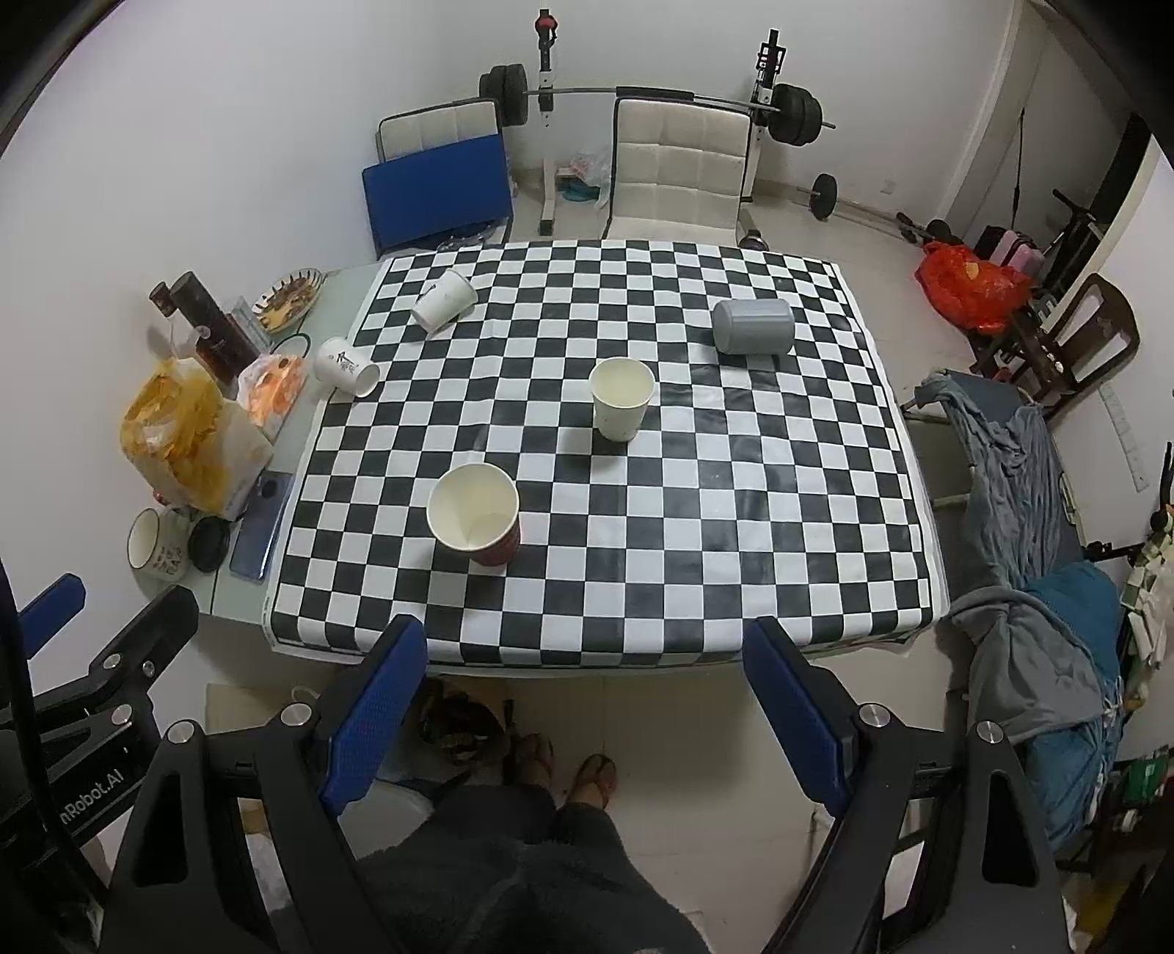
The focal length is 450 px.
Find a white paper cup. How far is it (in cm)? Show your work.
Position in the image: (621, 382)
Opposite edges: (604, 436), (630, 358)
Apparent size = √((630 - 604)² + (436 - 358)²) = 82 px
Actual size ≈ 10.2 cm
Distance = focal length · actual size / apparent size = 450 · 10.2 / 82 = 56.0 cm
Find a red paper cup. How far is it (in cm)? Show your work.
Position in the image: (475, 505)
Opposite edges: (426, 514), (518, 514)
Apparent size = 518 - 426 = 92 px
Actual size ≈ 9.2 cm
Distance = focal length · actual size / apparent size = 450 · 9.2 / 92 = 45.0 cm
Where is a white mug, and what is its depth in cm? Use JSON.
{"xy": [454, 293], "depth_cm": 63.0}
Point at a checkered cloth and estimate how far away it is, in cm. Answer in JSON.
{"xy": [768, 488], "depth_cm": 54.5}
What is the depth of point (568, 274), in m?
0.712
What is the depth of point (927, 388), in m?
1.189
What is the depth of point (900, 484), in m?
0.541
